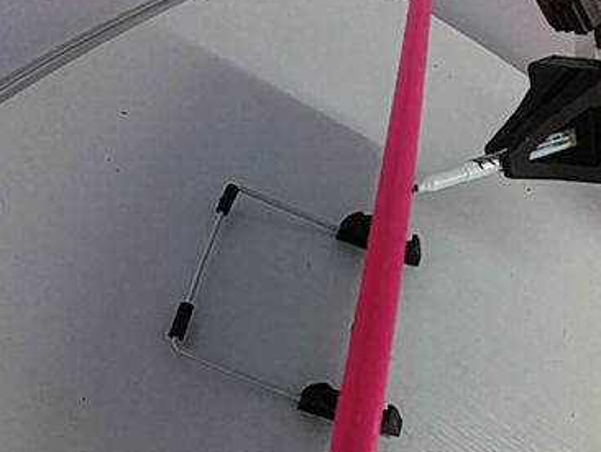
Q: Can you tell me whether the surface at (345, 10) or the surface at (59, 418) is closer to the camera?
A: surface at (59, 418)
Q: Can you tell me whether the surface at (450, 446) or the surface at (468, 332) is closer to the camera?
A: surface at (450, 446)
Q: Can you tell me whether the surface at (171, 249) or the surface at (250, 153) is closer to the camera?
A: surface at (171, 249)
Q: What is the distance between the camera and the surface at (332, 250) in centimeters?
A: 47.0
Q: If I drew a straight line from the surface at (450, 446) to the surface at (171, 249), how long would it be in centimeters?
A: 26.4
